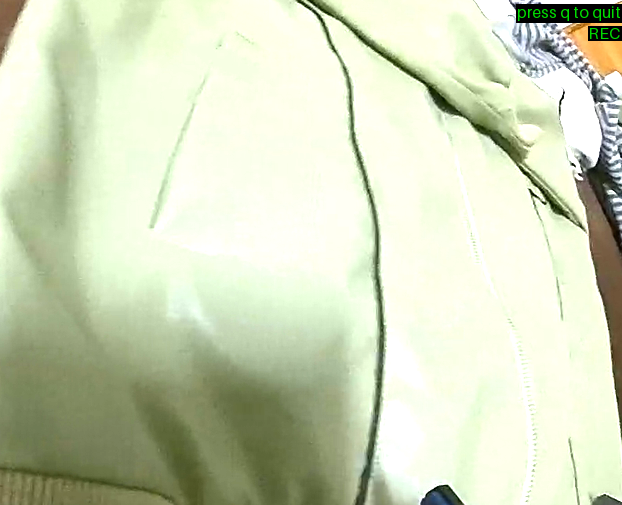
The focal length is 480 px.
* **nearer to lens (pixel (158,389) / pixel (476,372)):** pixel (158,389)
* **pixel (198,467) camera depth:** 10 cm
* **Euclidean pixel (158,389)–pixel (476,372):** 15 cm
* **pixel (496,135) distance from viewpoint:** 40 cm
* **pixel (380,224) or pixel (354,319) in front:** pixel (354,319)
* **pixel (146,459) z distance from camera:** 9 cm
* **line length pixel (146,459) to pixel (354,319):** 8 cm
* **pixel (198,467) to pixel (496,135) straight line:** 39 cm
